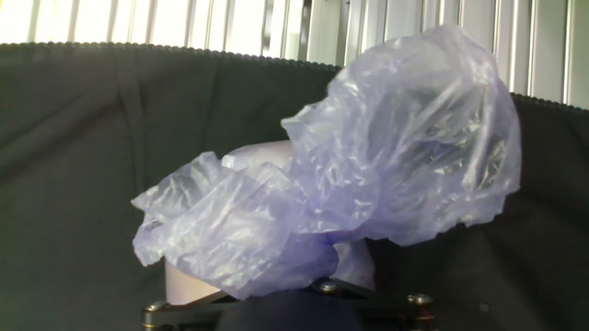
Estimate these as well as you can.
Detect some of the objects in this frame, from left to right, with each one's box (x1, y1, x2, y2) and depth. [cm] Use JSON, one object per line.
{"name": "black cloth", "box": [0, 44, 589, 331], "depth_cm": 42.0}
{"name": "white vertical blind", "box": [0, 0, 589, 108], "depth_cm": 44.4}

